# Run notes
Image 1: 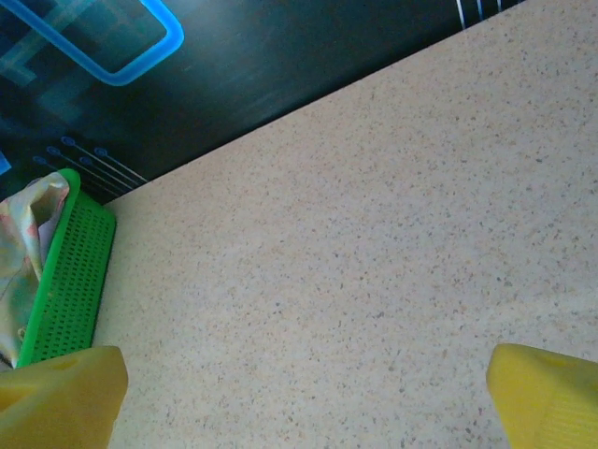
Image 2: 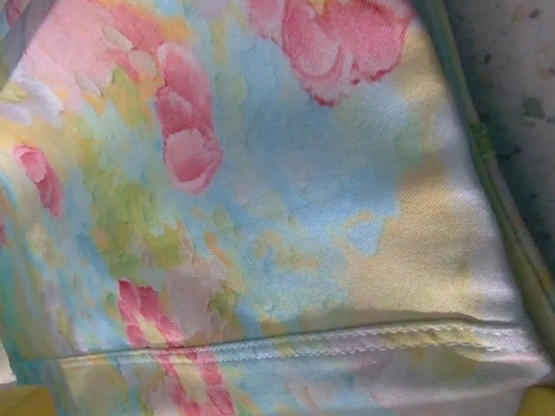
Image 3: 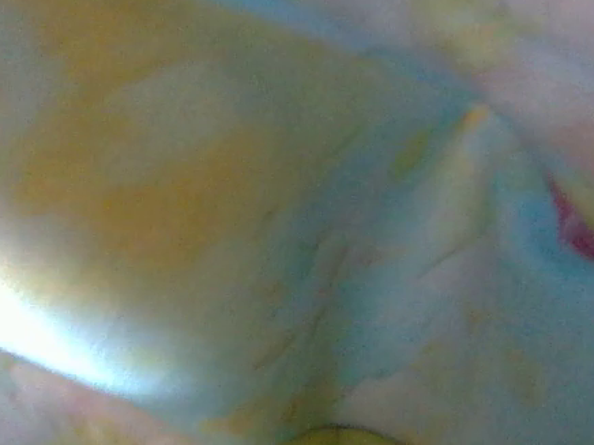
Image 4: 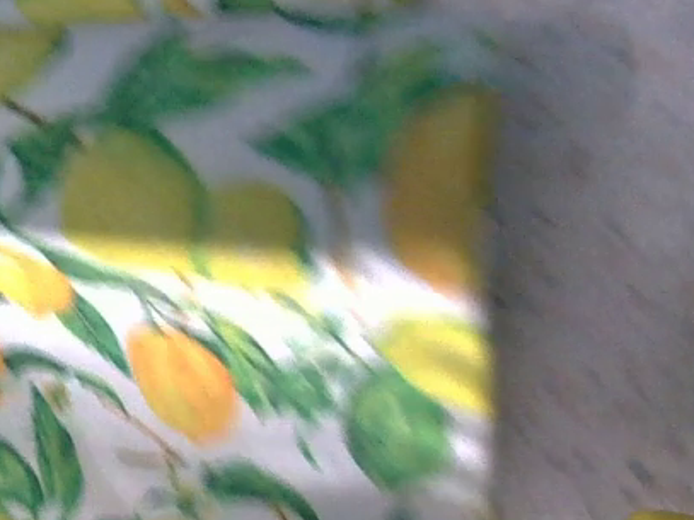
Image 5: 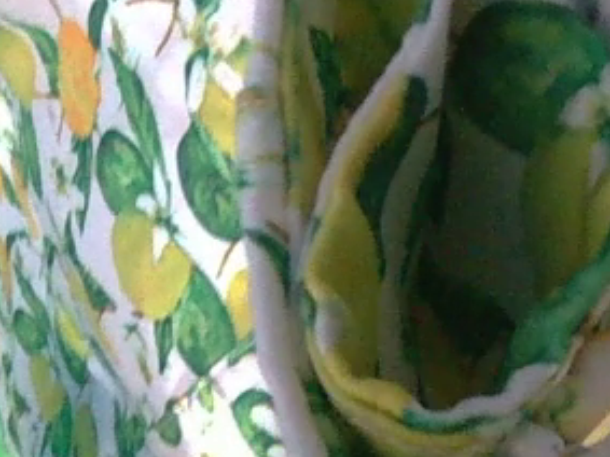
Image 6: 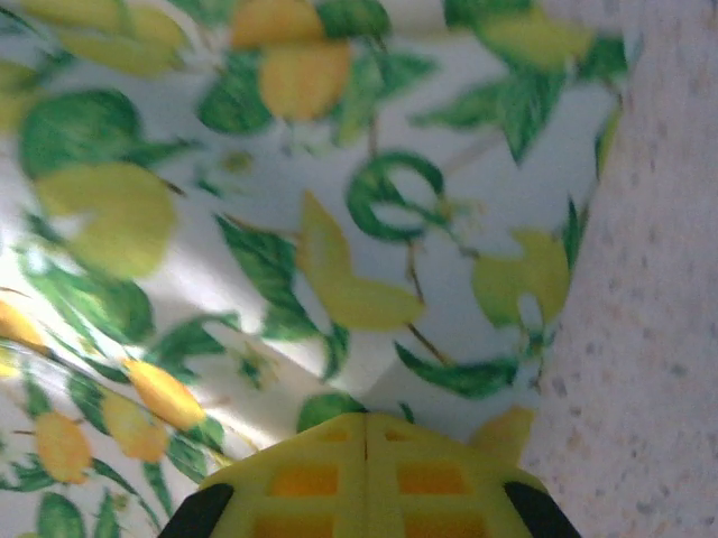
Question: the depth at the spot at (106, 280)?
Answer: 9.5 cm

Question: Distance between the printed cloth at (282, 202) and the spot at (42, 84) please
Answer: 5.7 cm

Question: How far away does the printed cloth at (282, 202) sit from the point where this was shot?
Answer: 9.4 cm

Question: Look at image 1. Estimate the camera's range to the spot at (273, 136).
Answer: 48.1 cm

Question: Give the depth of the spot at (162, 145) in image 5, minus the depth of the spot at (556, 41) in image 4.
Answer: 4.6 cm

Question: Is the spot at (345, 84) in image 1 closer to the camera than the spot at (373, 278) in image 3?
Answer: no

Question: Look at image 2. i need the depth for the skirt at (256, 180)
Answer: 11.5 cm

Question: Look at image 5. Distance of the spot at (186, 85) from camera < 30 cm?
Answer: yes

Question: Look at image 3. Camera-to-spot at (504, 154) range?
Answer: 7.8 cm

